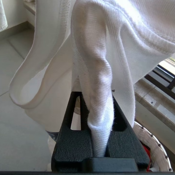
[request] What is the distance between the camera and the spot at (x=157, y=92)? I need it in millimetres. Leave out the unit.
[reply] 733
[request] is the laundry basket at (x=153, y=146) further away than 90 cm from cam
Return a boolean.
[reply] False
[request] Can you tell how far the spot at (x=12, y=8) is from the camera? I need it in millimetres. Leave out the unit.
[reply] 1277
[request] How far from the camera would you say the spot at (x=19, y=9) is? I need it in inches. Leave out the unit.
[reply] 51.9
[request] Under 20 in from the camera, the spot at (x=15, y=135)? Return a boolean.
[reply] False
